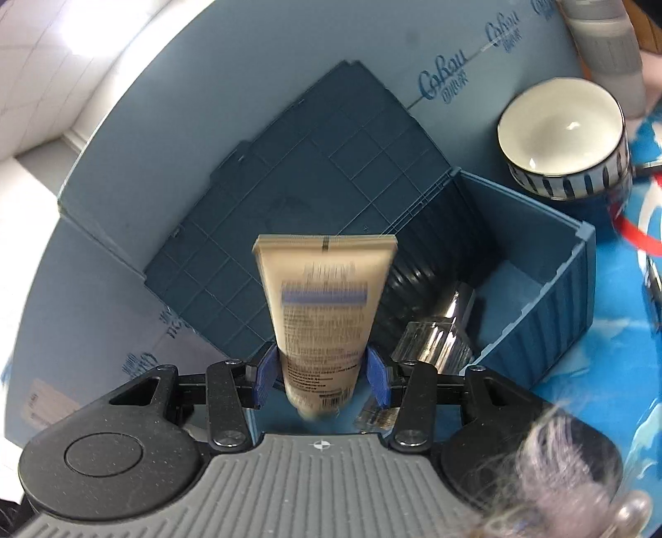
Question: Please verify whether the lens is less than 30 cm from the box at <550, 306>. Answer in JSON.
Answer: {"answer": true}

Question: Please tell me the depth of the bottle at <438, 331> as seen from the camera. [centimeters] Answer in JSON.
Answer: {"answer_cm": 18.6}

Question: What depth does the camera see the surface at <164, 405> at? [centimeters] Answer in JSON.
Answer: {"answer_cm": 6.5}

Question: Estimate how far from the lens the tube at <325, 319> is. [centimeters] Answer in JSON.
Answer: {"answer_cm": 9.9}

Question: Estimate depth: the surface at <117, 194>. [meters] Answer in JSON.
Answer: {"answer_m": 0.160}

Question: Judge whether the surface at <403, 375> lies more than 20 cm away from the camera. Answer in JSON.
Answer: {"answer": false}

